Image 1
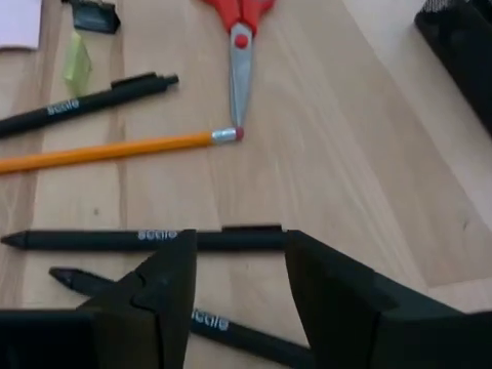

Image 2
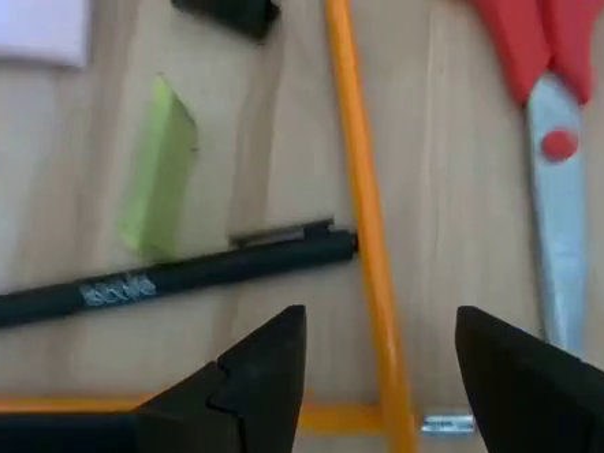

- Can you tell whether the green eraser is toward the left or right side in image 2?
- left
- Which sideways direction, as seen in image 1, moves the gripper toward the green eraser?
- left
